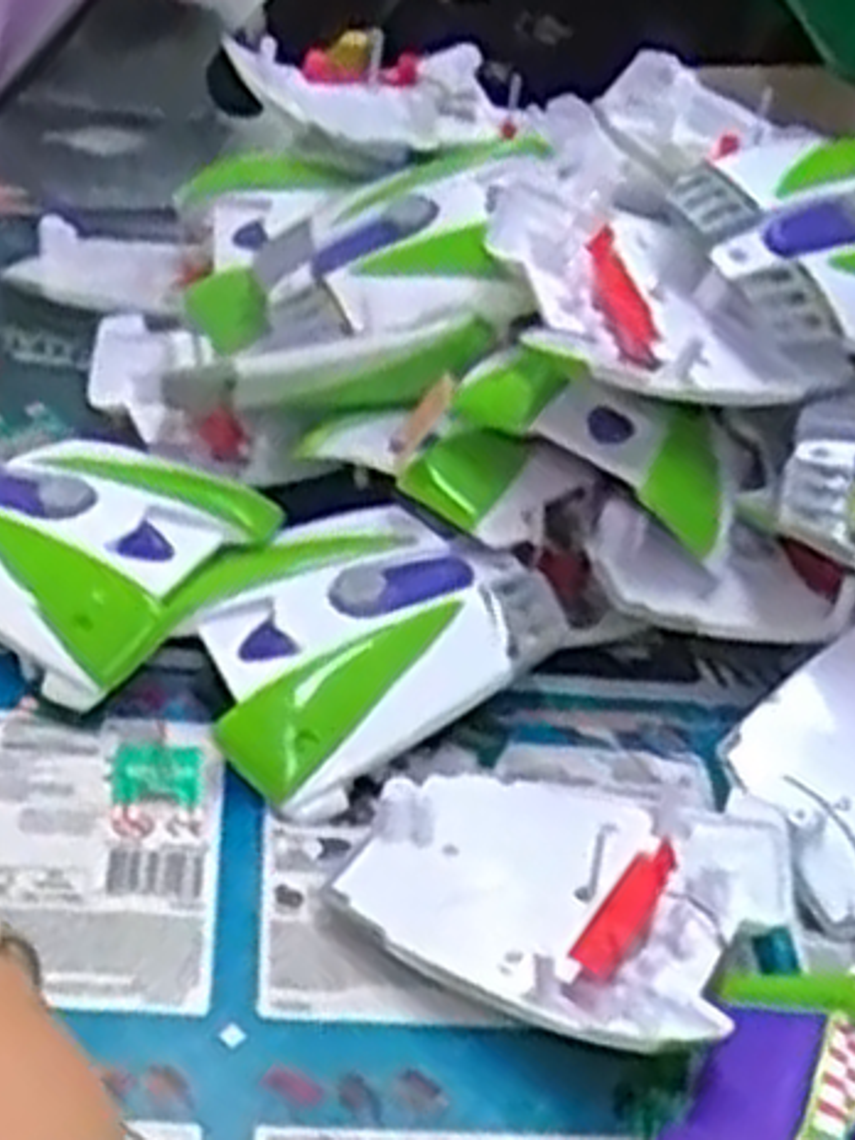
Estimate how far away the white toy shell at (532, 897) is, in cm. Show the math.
Endpoints: (366, 836), (793, 917)
Actual size: about 11.7 cm
Size in the image = sqrt((793 - 366)^2 + (917 - 836)^2) = 435 px
Focal length: about 1780 px
Depth = focal length * actual size / size in the image = 1780 * 11.7 / 435 = 47.9 cm
